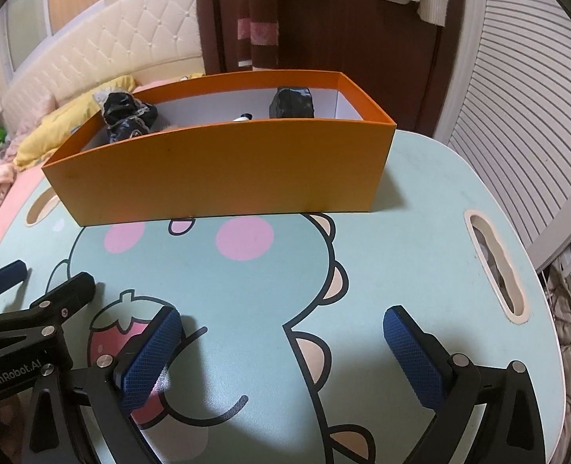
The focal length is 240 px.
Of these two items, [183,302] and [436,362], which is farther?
[183,302]

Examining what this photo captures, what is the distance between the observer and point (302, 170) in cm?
12.6

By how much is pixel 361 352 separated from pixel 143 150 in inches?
6.03

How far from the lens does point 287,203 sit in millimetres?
145

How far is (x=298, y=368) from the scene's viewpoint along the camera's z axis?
9.6cm

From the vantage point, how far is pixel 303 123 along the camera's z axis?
104 millimetres

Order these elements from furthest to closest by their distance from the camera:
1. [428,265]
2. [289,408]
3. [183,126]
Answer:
[183,126]
[428,265]
[289,408]

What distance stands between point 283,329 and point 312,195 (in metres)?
0.077

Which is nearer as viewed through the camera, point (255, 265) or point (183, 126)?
point (255, 265)

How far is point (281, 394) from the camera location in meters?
0.088

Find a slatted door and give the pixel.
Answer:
(518,89)

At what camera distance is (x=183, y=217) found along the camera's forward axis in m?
0.156

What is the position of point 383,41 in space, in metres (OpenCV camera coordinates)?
(0.287, -0.556, 0.495)

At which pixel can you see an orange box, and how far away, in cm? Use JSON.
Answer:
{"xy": [223, 168], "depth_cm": 12.4}

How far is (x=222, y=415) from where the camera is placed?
80 millimetres

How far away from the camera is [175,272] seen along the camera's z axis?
0.128m

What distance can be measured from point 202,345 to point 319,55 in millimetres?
763

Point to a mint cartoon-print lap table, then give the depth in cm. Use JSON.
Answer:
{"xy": [419, 227], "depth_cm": 15.3}

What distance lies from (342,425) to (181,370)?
0.078 meters

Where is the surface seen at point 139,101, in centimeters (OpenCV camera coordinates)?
(-13.0, -11.8, 16.5)
